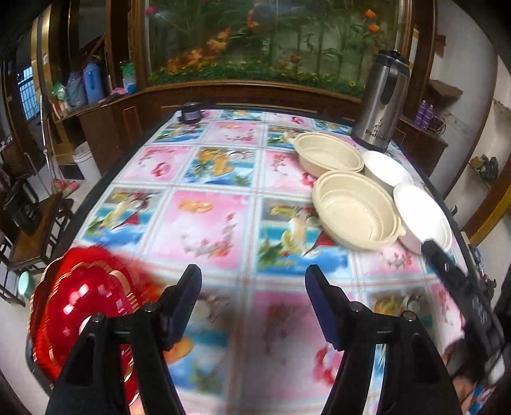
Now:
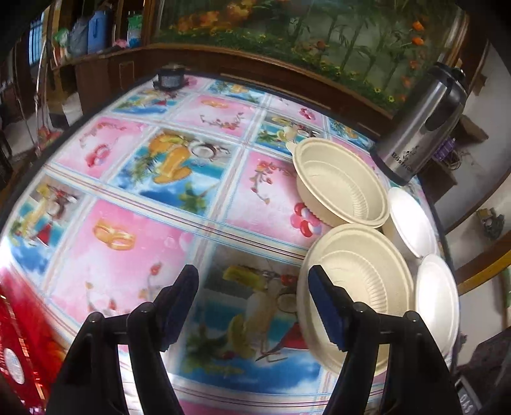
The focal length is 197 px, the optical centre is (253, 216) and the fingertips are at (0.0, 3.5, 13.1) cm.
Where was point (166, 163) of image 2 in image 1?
[215, 165]
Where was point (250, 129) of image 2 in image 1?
[261, 138]
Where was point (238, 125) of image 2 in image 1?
[252, 137]
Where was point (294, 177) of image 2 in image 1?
[298, 159]
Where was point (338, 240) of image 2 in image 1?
[329, 180]
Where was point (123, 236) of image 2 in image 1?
[203, 205]
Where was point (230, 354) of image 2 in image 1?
[286, 253]
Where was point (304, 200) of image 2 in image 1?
[307, 170]
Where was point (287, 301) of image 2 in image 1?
[312, 220]
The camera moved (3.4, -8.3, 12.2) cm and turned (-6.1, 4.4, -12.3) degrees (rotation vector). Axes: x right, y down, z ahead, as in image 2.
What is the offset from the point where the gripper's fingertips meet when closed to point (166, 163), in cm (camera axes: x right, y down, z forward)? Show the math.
In image 1: (215, 165)
Lens distortion: too large to triangulate
Depth ~ 21.6 cm
Right of the camera ~ -10.5 cm
Down from the camera ~ -6.3 cm
From the fingertips = (right, down, depth) - fingertips = (-10.5, -6.3, 21.6) - (0.0, 3.5, 13.1) = (-10.5, -9.8, 8.5) cm
If I closed now, would that point be between the fingertips? no
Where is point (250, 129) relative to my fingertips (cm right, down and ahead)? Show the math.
In image 1: (261, 138)
Lens distortion: too large to triangulate
Depth ~ 29.5 cm
Right of the camera ~ -0.5 cm
Down from the camera ~ -13.9 cm
From the fingertips = (right, down, depth) - fingertips = (-0.5, -13.9, 29.5) - (0.0, 3.5, 13.1) = (-0.5, -17.4, 16.4) cm
If I closed now, would that point be between the fingertips? no
